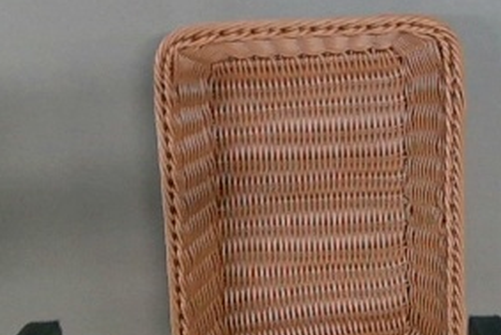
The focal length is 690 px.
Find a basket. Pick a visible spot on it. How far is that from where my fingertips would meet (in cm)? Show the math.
Where the fingertips would meet: at (267, 330), depth: about 16.4 cm
Basket: at (310, 135), depth: about 60.4 cm
Forward = object depth - fingertip depth = 60.4 - 16.4 = 44.0 cm
Right of the fingertips: about 0.9 cm
Down from the fingertips: about -1.2 cm
Straight-line distance = sqrt(forward^2 + right^2 + down^2) = sqrt(44.0^2 + 0.9^2 + (-1.2)^2) = 44.0 cm
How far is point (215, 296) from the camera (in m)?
0.61
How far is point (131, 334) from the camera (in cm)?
63.1
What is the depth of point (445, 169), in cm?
55.4
